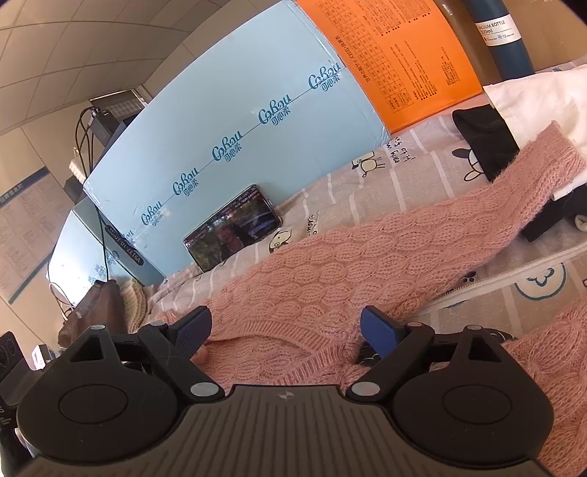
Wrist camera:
Query: From this vantage point, how far off is point (502,327)? Roughly is fine.
Result: 100 mm.
Query: Checking: how far is point (488,75) from my camera right now? Roughly is fine.
Result: 284 mm.
Query: What is the depth value of point (211,58)? Roughly is fine.
Result: 308 mm.
Query: Could you estimate how far point (97,290) is from the camera? Roughly is fine.
Result: 496 mm.
